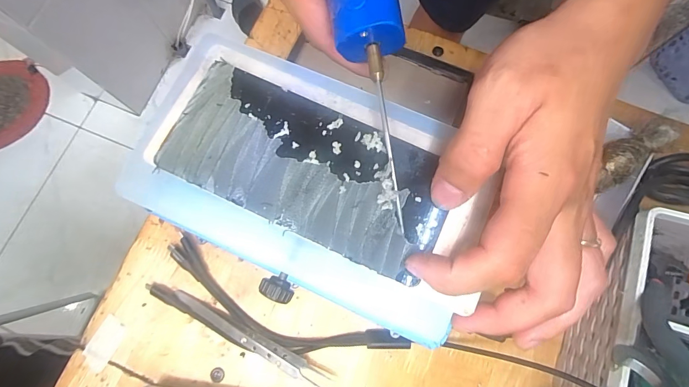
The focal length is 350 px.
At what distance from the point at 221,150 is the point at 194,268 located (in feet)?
0.514

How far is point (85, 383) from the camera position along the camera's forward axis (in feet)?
0.924

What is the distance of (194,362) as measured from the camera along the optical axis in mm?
286

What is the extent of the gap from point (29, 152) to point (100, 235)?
13.53 inches

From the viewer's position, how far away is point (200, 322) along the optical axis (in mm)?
293

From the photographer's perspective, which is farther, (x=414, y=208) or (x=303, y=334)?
(x=303, y=334)

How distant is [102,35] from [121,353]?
883 millimetres

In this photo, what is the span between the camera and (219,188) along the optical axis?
0.182m

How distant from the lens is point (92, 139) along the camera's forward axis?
1.039m

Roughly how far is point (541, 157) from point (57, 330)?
1054 mm

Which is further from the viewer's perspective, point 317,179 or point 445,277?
point 317,179

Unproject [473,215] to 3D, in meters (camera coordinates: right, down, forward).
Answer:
(0.067, 0.012, 0.181)

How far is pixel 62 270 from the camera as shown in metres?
0.906

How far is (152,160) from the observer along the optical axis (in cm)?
18.5

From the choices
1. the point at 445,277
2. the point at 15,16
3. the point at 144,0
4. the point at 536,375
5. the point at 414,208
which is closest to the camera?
the point at 445,277

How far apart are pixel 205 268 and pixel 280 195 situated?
0.531ft

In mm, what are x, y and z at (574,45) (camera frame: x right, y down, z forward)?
(101, -65, 153)

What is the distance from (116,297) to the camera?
29.7 cm

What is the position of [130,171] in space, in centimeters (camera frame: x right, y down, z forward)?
(-63.0, -6.4, 102.6)

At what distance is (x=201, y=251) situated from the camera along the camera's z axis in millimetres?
304

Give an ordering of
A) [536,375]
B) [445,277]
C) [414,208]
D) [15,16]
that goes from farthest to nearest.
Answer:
[15,16], [536,375], [414,208], [445,277]

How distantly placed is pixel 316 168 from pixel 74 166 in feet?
3.711

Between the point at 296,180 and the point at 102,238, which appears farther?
the point at 102,238
